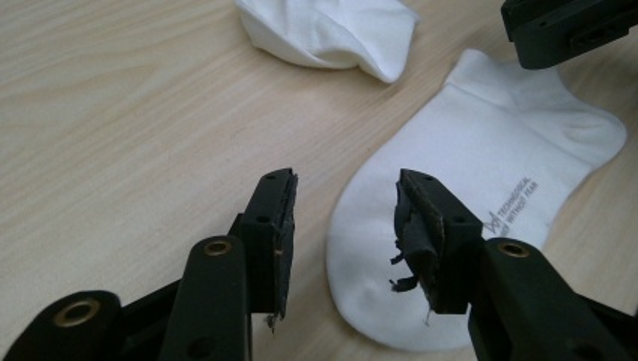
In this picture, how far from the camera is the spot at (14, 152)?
13.5 cm or so.
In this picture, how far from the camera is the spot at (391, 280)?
12.7 cm or so.
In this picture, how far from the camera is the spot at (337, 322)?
12.0 cm or so.
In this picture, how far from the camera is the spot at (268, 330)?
11.6 cm or so.
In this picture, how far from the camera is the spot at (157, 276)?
12.0 cm or so.
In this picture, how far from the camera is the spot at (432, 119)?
16.5 cm or so.
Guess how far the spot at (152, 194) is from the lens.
Roughly 13.4 cm from the viewpoint.
